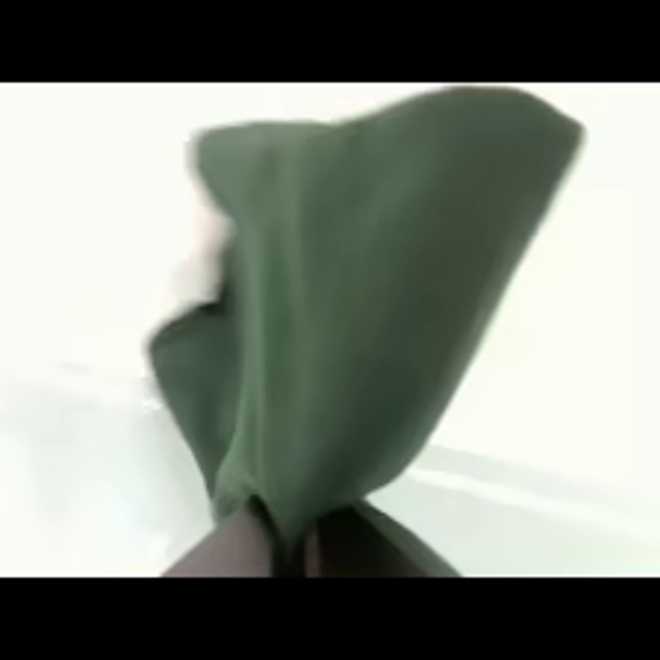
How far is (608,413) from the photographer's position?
34.6cm

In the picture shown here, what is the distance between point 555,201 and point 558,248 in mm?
24

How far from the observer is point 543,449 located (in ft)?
1.193

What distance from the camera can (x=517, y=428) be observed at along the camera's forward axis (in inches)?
14.49

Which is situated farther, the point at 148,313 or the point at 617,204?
the point at 148,313

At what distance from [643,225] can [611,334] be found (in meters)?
0.054

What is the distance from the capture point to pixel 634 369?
337 millimetres

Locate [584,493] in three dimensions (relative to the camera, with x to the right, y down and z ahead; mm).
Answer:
(158, 67, 358)

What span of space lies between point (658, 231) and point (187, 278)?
0.891ft

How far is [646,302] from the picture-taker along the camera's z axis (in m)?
0.331

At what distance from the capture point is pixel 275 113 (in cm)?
40.7

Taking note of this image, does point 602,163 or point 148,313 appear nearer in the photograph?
point 602,163

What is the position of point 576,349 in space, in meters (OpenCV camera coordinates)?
(0.149, -0.009, 0.349)

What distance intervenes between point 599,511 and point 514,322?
109 mm

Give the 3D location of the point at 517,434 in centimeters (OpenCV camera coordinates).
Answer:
(12.6, 3.7, 36.9)

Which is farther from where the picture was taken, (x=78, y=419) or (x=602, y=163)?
(x=78, y=419)

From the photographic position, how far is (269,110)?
40.9 cm

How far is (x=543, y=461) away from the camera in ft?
1.196

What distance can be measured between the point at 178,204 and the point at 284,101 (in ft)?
0.315

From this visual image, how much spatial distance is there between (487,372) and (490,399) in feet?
0.049

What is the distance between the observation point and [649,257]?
32.8 centimetres
